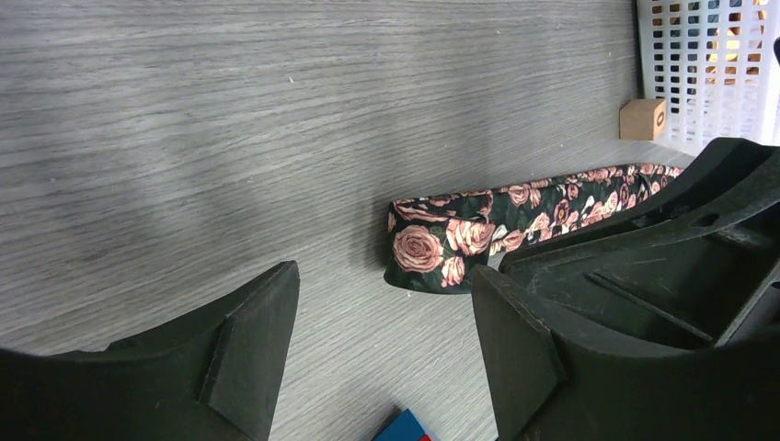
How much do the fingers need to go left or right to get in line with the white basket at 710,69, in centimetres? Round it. 27 right
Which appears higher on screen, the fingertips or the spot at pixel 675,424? the fingertips
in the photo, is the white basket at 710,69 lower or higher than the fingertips higher
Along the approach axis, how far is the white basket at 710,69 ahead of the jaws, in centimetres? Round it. 22
